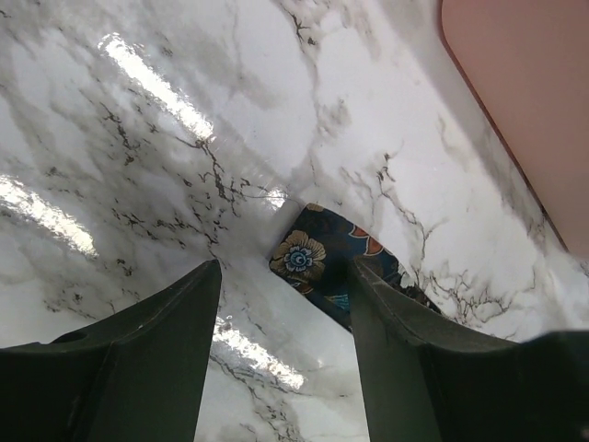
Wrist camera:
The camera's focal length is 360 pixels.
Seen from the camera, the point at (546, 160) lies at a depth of 19.5 centimeters.
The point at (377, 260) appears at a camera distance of 17.1 centimeters.
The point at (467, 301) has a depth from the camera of 22.8 centimeters.
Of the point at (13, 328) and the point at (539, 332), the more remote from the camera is the point at (539, 332).
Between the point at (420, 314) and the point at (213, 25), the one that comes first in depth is the point at (420, 314).
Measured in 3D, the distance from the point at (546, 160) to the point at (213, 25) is 18.3 centimeters.
